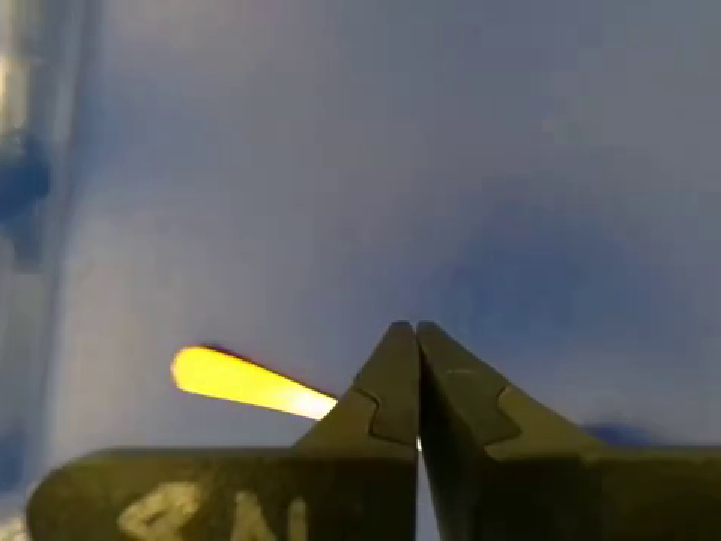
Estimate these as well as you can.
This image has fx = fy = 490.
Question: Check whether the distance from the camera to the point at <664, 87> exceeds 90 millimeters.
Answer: Yep.

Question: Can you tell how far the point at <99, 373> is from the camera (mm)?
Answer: About 163 millimeters from the camera.

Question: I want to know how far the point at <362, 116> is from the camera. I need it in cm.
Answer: It's roughly 13.9 centimeters from the lens.

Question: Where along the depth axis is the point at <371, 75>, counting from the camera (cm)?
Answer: Somewhere near 13.8 centimeters.

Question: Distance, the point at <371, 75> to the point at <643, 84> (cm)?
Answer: Around 7.1 centimeters, point to point.

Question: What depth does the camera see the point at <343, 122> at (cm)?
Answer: Estimated at 14.0 centimeters.

